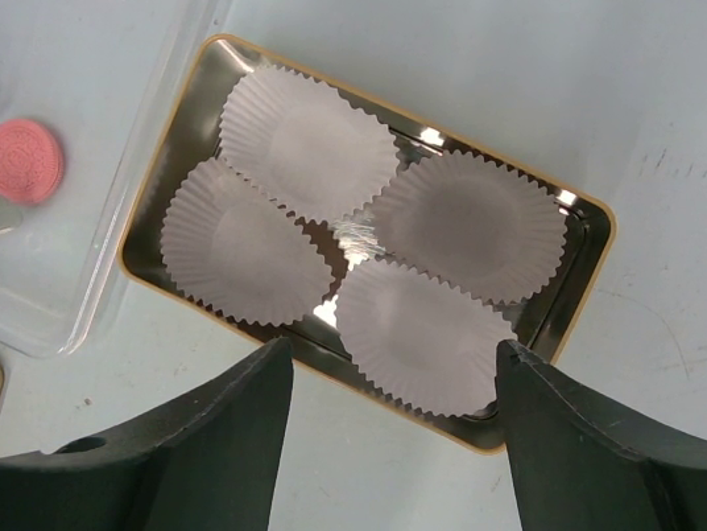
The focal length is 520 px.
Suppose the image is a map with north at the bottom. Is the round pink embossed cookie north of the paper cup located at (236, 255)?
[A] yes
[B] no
[B] no
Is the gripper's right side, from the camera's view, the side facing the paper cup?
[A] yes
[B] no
[B] no
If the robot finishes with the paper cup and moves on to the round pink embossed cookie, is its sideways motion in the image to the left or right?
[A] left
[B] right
[A] left
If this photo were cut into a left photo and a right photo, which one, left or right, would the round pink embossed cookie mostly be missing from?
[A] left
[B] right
[B] right
